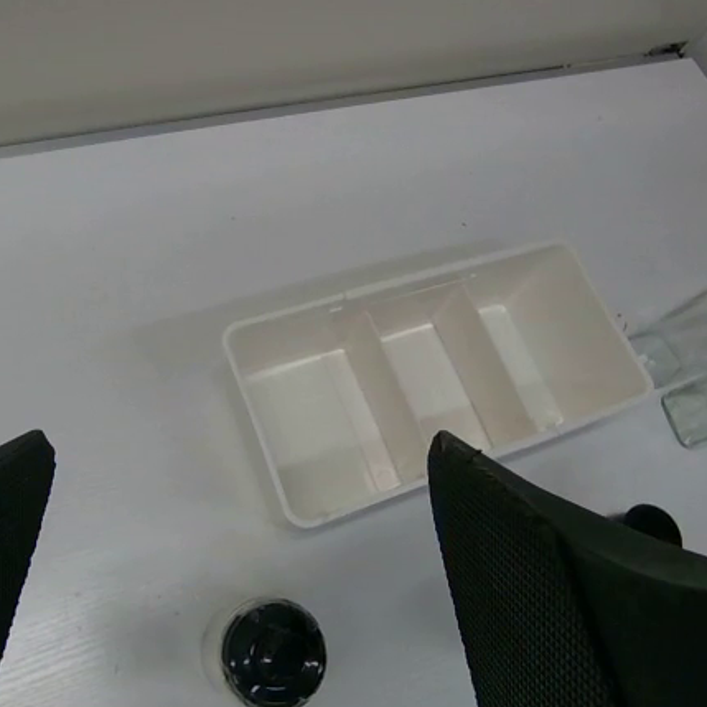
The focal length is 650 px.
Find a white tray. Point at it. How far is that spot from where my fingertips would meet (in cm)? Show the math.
Where the fingertips would meet: at (235, 441), depth ≈ 14.9 cm
White tray: at (348, 391), depth ≈ 52.9 cm
Forward = object depth - fingertip depth = 52.9 - 14.9 = 38.0 cm
Right of the fingertips ≈ 7.7 cm
Down from the fingertips ≈ 0.2 cm
Straight-line distance = √(forward² + right² + down²) = √(38.0² + 7.7² + 0.2²) = 38.8 cm
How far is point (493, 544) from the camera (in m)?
0.104
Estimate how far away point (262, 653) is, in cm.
33.0
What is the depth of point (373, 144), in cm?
63.9
